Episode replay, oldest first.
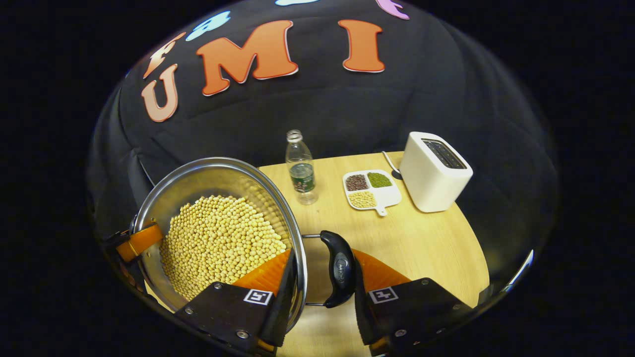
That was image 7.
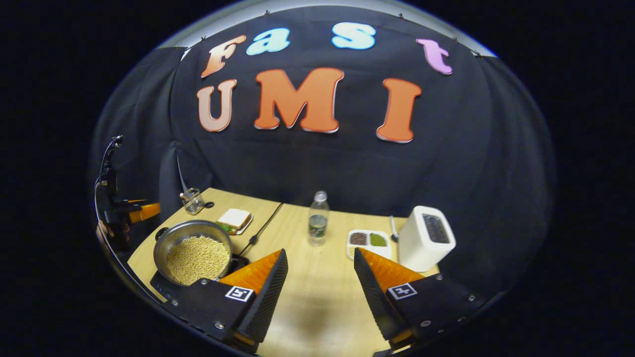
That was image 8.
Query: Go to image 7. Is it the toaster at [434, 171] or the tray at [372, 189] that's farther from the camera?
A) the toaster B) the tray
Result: B
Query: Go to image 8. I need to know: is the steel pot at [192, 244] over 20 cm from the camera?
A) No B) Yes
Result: B
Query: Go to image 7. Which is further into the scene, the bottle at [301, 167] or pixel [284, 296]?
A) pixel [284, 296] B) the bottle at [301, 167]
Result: B
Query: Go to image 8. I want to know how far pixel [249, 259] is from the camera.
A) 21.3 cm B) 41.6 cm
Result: B
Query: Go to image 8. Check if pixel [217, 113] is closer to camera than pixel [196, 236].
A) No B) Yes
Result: A
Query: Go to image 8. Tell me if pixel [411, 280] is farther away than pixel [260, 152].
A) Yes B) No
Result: B
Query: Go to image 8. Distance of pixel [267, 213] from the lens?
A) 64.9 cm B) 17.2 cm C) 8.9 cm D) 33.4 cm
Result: A
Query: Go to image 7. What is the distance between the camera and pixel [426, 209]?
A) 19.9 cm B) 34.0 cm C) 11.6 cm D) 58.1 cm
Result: B
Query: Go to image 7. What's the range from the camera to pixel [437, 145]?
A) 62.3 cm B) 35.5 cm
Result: B
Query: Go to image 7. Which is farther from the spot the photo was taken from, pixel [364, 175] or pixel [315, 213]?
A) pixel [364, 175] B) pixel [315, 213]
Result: A
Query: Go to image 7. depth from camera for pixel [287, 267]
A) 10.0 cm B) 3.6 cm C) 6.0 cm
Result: A
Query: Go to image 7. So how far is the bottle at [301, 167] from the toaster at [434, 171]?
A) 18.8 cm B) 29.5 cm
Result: B
